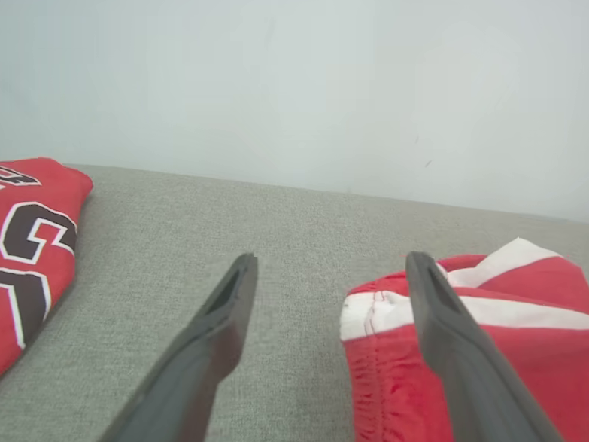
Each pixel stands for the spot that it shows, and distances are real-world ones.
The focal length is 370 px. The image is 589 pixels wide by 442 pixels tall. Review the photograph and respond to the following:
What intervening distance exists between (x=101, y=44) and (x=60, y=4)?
5.6 cm

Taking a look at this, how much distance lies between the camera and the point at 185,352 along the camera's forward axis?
75 millimetres

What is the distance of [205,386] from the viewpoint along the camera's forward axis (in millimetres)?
74

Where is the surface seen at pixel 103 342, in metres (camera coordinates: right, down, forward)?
(-0.101, 0.065, 0.200)

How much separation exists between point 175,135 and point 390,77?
0.306m

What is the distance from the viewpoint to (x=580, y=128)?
0.547 meters

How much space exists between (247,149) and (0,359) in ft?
1.321

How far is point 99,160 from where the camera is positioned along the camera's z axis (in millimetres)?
530

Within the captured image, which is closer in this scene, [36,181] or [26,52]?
[36,181]

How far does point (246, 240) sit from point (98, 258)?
101 millimetres

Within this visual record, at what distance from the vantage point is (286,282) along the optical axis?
254 mm

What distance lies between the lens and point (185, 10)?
0.447m

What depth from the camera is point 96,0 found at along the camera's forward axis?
439mm

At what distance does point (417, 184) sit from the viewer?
581 millimetres

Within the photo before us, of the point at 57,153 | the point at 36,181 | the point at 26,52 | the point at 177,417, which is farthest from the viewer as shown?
the point at 57,153

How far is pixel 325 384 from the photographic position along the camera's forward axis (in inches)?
7.56

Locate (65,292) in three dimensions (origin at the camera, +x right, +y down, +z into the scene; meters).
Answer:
(-0.136, 0.043, 0.226)

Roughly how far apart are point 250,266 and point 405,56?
476 mm

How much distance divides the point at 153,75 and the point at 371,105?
0.949ft

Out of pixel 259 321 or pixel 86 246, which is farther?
pixel 86 246

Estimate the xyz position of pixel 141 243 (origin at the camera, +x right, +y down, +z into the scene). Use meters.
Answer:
(-0.110, 0.017, 0.274)

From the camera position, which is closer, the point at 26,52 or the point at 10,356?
the point at 10,356

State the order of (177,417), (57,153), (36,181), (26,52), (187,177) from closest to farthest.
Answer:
(177,417), (36,181), (187,177), (26,52), (57,153)
